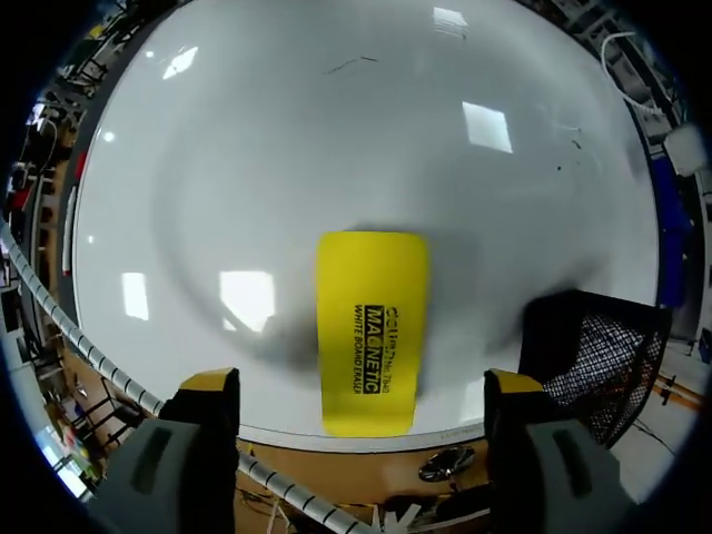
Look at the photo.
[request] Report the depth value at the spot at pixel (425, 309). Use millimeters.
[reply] 104
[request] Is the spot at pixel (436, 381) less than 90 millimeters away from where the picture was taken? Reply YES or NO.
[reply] NO.
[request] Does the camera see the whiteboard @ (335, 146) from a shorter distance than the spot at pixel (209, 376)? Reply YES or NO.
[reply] NO.
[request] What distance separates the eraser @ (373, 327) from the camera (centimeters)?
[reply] 10.2
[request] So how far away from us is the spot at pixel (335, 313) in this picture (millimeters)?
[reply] 102
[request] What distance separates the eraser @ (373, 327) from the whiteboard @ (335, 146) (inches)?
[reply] 4.0
